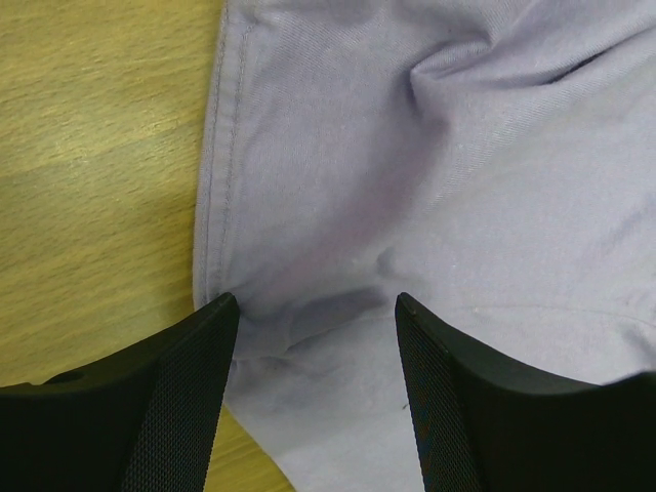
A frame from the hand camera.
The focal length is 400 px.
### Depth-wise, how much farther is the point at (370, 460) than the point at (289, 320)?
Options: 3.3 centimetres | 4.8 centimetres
3.3 centimetres

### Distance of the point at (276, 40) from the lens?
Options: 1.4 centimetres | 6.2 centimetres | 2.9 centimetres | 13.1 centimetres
13.1 centimetres

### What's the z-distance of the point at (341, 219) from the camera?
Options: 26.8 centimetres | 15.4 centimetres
15.4 centimetres

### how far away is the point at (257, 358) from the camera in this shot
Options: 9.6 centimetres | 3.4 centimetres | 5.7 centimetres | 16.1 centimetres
16.1 centimetres

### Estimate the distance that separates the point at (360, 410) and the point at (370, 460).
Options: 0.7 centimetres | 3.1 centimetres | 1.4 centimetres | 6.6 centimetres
3.1 centimetres

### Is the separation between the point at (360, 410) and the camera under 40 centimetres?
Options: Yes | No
Yes

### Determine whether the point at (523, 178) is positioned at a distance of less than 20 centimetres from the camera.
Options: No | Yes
Yes

